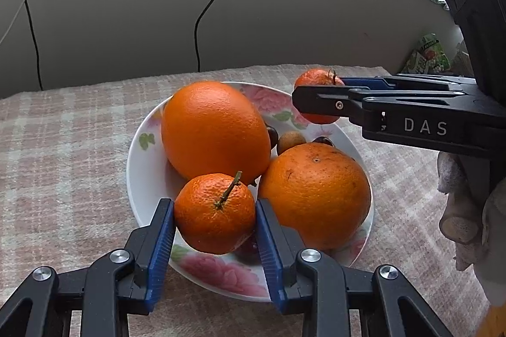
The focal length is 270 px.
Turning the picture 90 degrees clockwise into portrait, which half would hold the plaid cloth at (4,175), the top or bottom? top
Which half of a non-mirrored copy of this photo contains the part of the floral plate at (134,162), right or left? left
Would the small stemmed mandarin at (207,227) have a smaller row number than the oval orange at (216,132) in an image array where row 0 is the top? no
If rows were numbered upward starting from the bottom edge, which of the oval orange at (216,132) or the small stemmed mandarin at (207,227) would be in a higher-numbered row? the oval orange
